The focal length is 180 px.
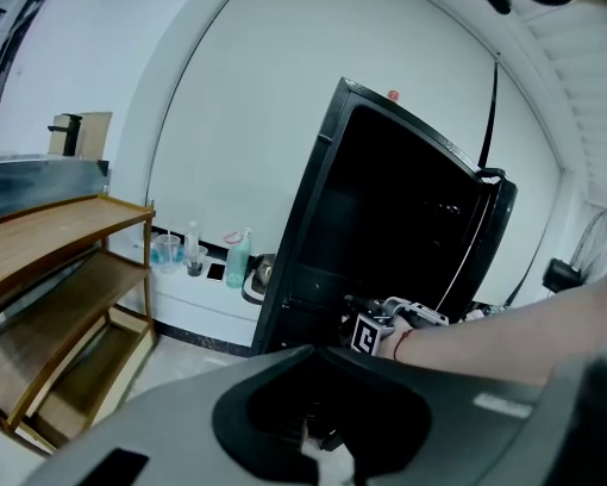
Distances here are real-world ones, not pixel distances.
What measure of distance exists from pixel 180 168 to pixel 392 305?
989 mm

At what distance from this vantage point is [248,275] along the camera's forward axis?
87.4 centimetres

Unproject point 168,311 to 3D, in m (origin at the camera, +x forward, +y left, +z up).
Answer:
(0.723, 0.661, -0.320)

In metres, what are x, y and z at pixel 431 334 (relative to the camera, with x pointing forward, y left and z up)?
(0.185, -0.167, -0.116)

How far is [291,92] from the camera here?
69.2cm

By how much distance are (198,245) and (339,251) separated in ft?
2.09

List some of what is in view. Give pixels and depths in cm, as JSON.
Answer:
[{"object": "fridge", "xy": [402, 217], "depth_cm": 50.7}]

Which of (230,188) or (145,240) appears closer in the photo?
(145,240)

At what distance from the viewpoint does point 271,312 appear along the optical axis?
0.31 m

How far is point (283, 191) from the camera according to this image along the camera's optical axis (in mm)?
809

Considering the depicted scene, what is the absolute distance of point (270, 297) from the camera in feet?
1.01

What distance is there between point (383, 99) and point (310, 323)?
753 millimetres

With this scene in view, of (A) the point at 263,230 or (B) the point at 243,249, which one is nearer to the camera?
(B) the point at 243,249

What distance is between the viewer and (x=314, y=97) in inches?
27.71

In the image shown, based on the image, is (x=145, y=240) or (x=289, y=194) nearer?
(x=145, y=240)

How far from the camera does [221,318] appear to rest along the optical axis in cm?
75.4

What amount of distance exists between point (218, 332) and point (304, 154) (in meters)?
0.94

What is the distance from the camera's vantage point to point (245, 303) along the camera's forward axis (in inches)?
29.24
